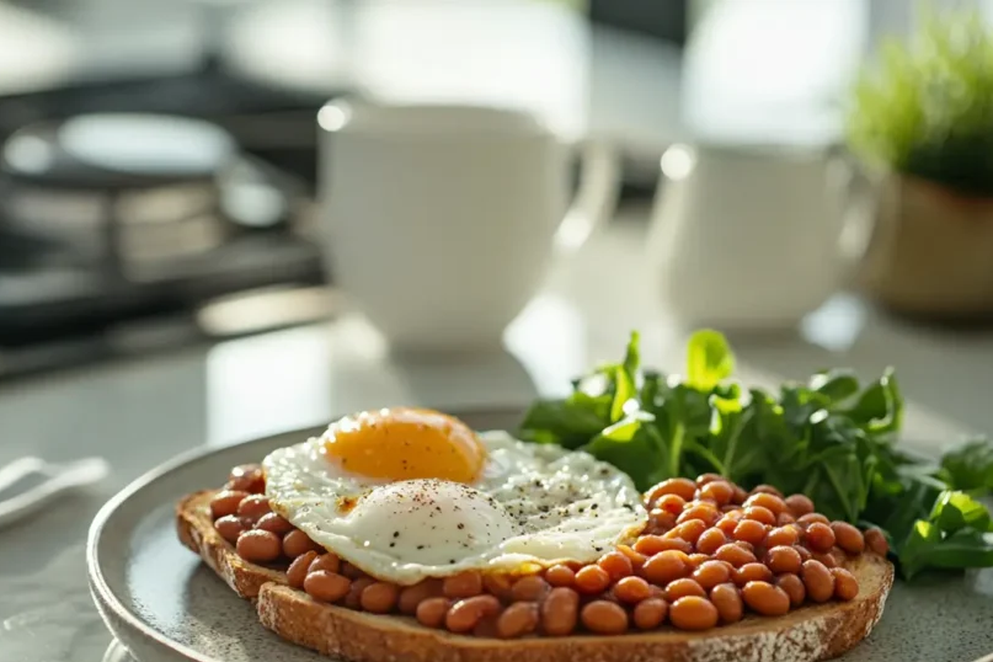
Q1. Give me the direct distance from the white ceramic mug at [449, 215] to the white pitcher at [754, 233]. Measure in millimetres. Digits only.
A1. 125

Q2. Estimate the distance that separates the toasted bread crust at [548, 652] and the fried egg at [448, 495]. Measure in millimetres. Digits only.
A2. 66

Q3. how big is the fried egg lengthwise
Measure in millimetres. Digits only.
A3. 103

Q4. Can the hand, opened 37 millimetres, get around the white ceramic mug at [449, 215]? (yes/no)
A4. no

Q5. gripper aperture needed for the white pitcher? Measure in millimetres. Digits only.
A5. 87

